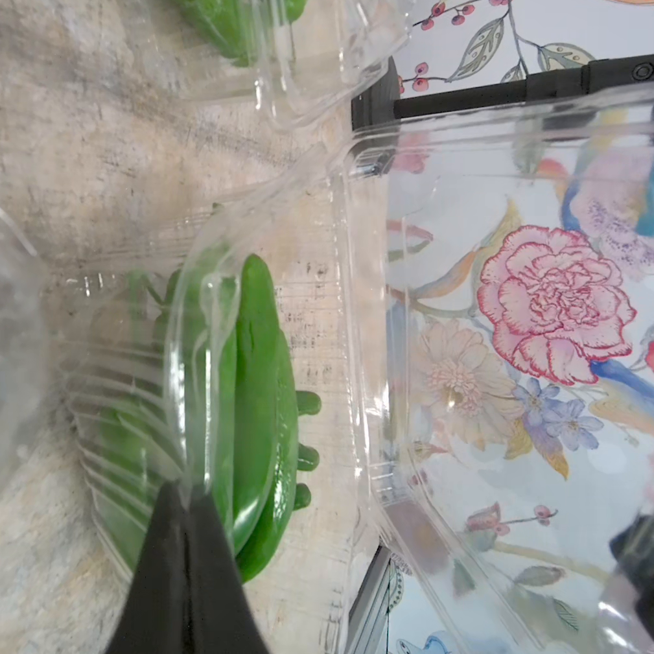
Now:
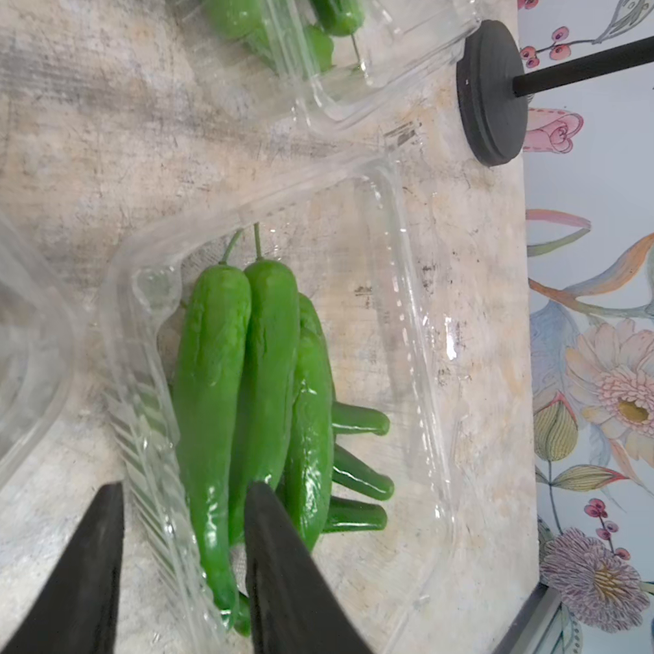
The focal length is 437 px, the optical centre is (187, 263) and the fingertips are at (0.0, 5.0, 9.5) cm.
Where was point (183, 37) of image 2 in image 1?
out of view
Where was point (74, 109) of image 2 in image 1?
out of view
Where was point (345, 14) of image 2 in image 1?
[288, 3]
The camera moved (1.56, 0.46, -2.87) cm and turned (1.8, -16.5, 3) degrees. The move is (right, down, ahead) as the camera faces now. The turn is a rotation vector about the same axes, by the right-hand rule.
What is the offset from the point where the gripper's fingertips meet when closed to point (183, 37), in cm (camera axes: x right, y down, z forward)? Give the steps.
Same point in image 1: out of view, so can't triangulate
Estimated depth ~ 17.6 cm
Right of the camera ~ -0.2 cm
Down from the camera ~ -8.5 cm
From the fingertips = (right, down, depth) - fingertips = (-0.2, -8.5, 17.6) - (0.0, 5.0, 9.5) = (-0.2, -13.5, 8.1) cm
Between the fingers? no
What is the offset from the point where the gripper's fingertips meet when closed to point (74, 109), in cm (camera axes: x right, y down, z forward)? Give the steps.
Same point in image 1: out of view, so can't triangulate
Estimated depth ~ 14.7 cm
Right of the camera ~ -3.8 cm
Down from the camera ~ -4.9 cm
From the fingertips = (right, down, depth) - fingertips = (-3.8, -4.9, 14.7) - (0.0, 5.0, 9.5) = (-3.8, -9.9, 5.2) cm
Between the fingers? no
